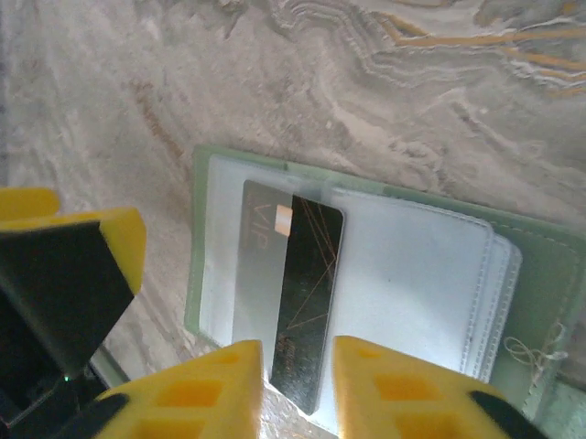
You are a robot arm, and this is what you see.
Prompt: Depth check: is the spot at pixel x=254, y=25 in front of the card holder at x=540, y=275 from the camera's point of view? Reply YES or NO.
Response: NO

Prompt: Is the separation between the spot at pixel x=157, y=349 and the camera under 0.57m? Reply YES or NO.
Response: YES

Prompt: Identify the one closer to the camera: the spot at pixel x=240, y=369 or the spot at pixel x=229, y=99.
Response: spot at pixel x=240, y=369

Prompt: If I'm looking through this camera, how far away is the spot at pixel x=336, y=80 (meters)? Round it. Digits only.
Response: 0.13

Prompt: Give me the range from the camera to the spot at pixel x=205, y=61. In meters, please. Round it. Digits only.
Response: 0.18

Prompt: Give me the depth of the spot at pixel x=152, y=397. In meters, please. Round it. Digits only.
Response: 0.06

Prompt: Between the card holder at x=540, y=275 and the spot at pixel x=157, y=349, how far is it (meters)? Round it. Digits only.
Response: 0.23

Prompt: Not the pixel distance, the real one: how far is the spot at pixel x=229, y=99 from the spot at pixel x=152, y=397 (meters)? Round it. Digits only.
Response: 0.14

